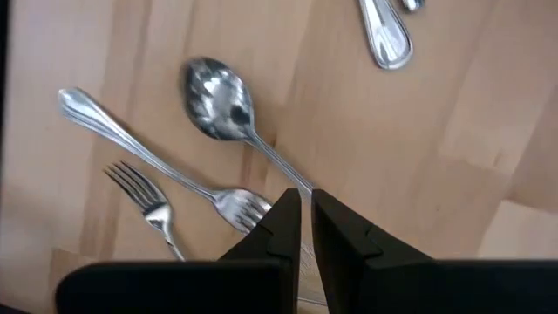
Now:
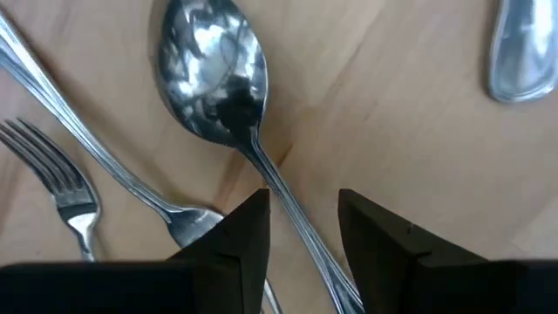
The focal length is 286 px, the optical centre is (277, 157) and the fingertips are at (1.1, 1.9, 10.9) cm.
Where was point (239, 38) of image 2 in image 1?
[230, 80]
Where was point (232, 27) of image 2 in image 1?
[224, 76]
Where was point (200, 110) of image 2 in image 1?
[218, 127]
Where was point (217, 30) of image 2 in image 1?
[216, 80]
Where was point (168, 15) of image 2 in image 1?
[189, 78]
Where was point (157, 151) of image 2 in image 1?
[199, 159]
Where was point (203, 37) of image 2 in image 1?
[209, 86]
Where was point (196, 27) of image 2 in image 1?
[204, 82]
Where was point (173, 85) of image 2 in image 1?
[201, 115]
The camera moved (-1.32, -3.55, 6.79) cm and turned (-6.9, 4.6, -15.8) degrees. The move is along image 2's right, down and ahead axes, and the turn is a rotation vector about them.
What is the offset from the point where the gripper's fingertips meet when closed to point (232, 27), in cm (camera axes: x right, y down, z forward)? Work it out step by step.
Same point in image 1: (224, 76)
Lens distortion: small
Without the rotation = (224, 76) rotated by (6.9, -4.6, 15.8) degrees = (228, 20)
Shift in y = 20 - 27 = -7 px, too small to triangulate
Depth ~ 9.7 cm
Right of the camera = (x - centre x) * depth / focal length = (232 - 277) * 9.7 / 286 = -1.5 cm
Down from the camera = (y - centre y) * depth / focal length = (27 - 157) * 9.7 / 286 = -4.4 cm
Offset = (right, down, depth) - fingertips = (-1.5, -4.4, 9.7) - (1.1, 1.9, 10.9) = (-2.6, -6.3, -1.2) cm
Between the fingers? no
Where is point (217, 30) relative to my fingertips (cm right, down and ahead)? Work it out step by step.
Same point in image 1: (216, 80)
Lens distortion: small
Without the rotation = (216, 80) rotated by (6.9, -4.6, 15.8) degrees = (218, 22)
Shift in y = 22 - 30 = -8 px, too small to triangulate
Depth ~ 9.8 cm
Right of the camera = (x - centre x) * depth / focal length = (217 - 277) * 9.8 / 286 = -2.1 cm
Down from the camera = (y - centre y) * depth / focal length = (30 - 157) * 9.8 / 286 = -4.4 cm
Offset = (right, down, depth) - fingertips = (-2.1, -4.4, 9.8) - (1.1, 1.9, 10.9) = (-3.2, -6.3, -1.1) cm
Between the fingers? no
